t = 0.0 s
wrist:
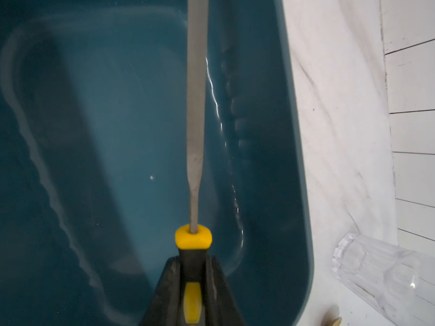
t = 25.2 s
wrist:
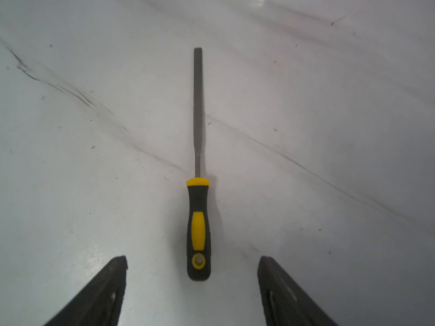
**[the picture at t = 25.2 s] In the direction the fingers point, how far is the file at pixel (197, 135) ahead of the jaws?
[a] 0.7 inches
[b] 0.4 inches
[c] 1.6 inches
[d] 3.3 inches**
[d]

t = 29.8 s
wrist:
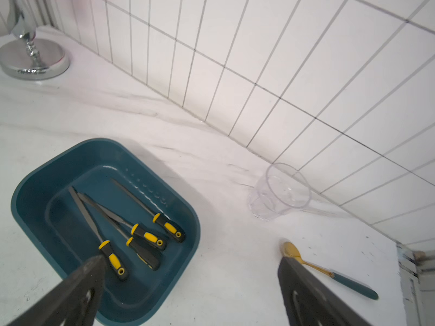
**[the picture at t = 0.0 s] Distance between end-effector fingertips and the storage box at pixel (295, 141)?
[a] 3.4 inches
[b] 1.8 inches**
[a]

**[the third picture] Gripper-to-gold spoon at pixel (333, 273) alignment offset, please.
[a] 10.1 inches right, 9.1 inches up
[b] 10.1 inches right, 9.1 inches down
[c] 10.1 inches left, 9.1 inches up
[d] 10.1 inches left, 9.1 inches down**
[b]

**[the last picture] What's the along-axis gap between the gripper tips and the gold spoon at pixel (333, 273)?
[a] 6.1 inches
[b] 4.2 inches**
[a]

